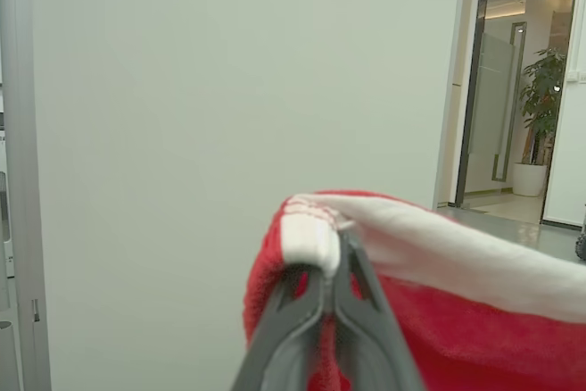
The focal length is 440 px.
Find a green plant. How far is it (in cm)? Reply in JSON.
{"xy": [540, 96], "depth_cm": 451.0}
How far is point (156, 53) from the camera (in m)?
0.664
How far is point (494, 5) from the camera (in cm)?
454.1
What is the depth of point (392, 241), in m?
0.108
